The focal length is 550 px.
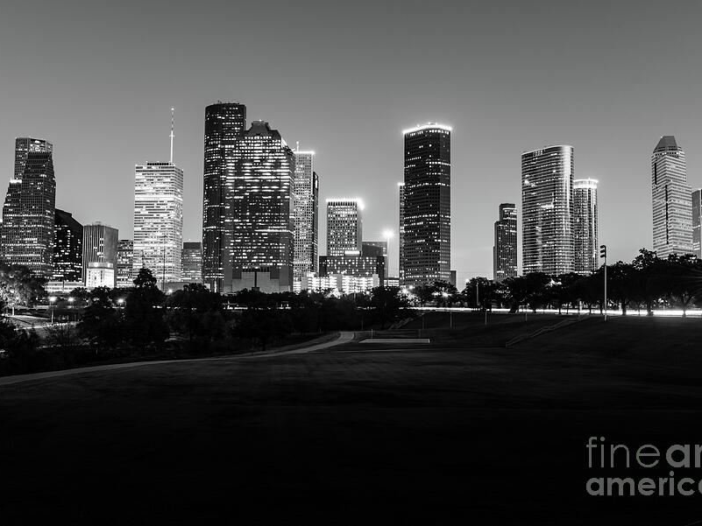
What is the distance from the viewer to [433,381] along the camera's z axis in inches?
1144

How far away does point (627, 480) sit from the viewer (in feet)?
38.5

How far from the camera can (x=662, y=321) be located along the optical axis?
62.0m

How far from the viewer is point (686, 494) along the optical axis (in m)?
10.7

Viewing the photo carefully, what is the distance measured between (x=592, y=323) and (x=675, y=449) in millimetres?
58888

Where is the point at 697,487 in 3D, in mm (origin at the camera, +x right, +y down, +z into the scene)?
(7037, 4576, 11089)

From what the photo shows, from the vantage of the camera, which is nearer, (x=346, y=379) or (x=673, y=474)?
(x=673, y=474)

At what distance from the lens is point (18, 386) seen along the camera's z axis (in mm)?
25456

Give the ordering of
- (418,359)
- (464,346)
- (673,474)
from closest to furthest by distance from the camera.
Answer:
(673,474)
(418,359)
(464,346)

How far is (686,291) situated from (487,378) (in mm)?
63257

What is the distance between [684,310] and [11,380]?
255 ft

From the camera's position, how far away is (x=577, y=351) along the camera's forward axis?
168 feet

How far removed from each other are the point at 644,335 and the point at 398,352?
24223mm

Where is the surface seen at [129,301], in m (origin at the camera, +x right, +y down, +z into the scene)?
(-28.69, 4.98, 70.93)

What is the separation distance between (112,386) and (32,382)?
4470 mm

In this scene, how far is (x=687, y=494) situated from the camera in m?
10.7

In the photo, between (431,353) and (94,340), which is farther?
(94,340)

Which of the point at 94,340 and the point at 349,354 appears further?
the point at 94,340

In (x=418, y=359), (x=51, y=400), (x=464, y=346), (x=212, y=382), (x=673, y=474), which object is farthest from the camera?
(x=464, y=346)

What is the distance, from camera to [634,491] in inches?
431

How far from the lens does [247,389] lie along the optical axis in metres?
25.1

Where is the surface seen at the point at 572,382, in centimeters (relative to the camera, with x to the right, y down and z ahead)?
(1156, 625, 2845)

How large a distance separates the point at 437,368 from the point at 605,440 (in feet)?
68.9
